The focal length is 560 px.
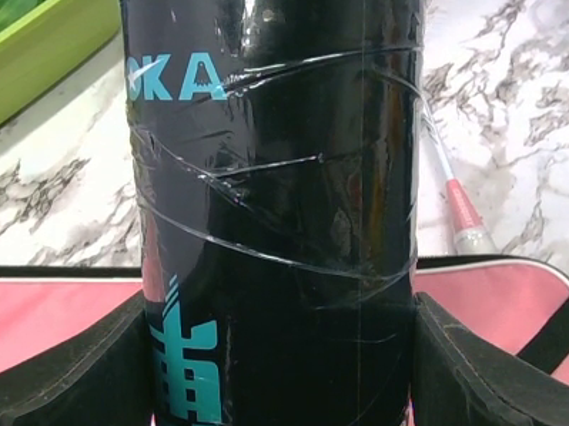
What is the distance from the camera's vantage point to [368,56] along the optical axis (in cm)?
9.9

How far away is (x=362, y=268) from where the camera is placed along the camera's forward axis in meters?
0.11

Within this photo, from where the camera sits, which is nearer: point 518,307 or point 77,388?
point 77,388

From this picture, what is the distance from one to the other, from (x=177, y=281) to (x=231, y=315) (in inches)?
0.51

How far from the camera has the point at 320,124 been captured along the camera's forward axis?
0.323ft

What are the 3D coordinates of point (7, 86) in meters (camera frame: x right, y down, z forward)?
(-0.215, -0.098, 0.446)

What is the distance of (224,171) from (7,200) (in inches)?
15.41

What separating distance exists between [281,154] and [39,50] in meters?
0.41

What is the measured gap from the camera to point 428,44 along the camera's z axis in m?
0.48

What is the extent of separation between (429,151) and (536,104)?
0.329 ft

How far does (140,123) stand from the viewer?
10.9cm

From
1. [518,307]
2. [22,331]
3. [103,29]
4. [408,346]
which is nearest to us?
[408,346]

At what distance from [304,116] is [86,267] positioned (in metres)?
0.34

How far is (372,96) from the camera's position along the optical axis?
0.332 feet

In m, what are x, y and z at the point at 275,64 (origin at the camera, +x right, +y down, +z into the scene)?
(-0.001, -0.025, 0.096)

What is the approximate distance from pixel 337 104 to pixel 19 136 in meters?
0.44

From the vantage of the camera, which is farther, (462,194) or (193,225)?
(462,194)

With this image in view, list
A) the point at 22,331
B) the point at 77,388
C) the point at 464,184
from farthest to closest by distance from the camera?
the point at 464,184 → the point at 22,331 → the point at 77,388

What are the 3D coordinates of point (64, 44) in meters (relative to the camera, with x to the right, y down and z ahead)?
(-0.178, -0.137, 0.466)

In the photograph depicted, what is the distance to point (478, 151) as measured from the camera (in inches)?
16.59

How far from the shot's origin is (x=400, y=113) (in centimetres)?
10.7

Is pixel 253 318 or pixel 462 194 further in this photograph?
pixel 462 194

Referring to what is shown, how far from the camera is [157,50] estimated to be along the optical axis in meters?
0.10
